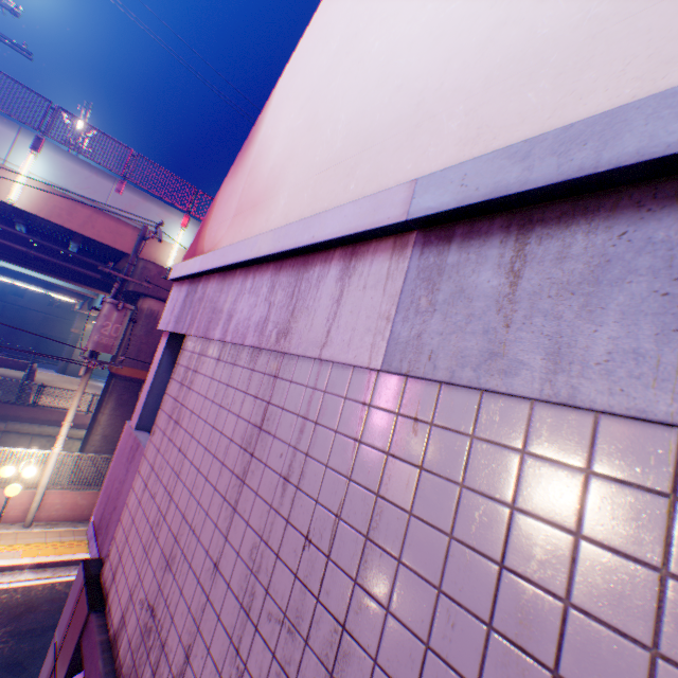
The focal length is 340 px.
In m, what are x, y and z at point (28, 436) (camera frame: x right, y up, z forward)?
(-16.61, -5.23, 18.11)

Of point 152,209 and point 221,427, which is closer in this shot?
point 221,427

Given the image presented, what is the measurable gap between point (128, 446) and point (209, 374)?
1848mm

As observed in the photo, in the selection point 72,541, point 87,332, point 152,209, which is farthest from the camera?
point 87,332

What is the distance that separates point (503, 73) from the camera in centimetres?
131

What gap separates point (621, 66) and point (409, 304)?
92 cm

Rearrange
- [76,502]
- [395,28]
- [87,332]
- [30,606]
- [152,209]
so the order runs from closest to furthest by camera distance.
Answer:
[395,28], [30,606], [76,502], [152,209], [87,332]

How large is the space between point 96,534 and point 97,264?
15543 mm

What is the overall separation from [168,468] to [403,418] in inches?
82.3

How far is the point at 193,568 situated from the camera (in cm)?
183

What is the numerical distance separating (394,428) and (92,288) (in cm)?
1894

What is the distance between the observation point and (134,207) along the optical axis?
13.4 meters

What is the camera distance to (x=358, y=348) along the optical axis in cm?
140

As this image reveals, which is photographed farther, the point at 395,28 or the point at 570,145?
the point at 395,28

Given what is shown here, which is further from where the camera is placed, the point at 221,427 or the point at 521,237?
the point at 221,427

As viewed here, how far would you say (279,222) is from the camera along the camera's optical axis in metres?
2.42

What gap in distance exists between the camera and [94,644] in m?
2.24

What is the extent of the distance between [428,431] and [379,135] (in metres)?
1.57

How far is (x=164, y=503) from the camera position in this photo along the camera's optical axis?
2.35 m

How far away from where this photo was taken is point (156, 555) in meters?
2.20

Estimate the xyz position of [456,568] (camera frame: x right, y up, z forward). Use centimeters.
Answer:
(31, -61, 90)

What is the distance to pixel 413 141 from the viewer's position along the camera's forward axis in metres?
1.59

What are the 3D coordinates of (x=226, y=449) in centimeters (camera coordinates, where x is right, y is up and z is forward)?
(-66, -64, 197)
